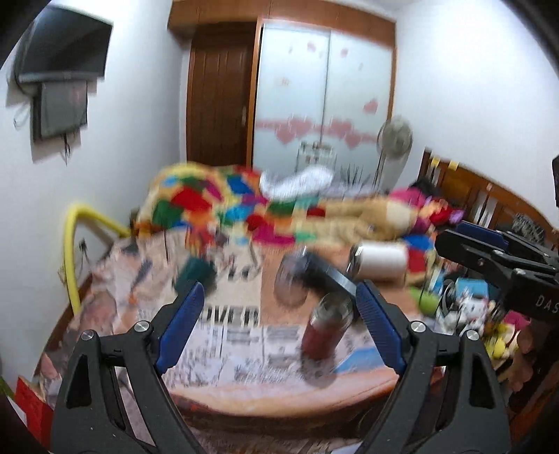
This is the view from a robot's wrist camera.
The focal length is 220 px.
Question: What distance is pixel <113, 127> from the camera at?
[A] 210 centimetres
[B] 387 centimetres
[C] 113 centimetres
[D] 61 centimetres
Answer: [C] 113 centimetres

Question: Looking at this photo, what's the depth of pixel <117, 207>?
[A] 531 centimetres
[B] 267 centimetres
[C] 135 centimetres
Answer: [C] 135 centimetres

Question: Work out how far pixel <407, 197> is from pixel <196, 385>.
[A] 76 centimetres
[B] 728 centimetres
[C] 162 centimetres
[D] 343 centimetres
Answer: [C] 162 centimetres

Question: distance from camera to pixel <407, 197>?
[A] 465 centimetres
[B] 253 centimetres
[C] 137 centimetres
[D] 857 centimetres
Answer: [C] 137 centimetres

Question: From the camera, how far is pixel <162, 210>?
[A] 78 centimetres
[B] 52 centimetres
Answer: [A] 78 centimetres

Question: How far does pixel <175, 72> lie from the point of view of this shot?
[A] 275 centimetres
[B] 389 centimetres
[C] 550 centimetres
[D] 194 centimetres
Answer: [D] 194 centimetres

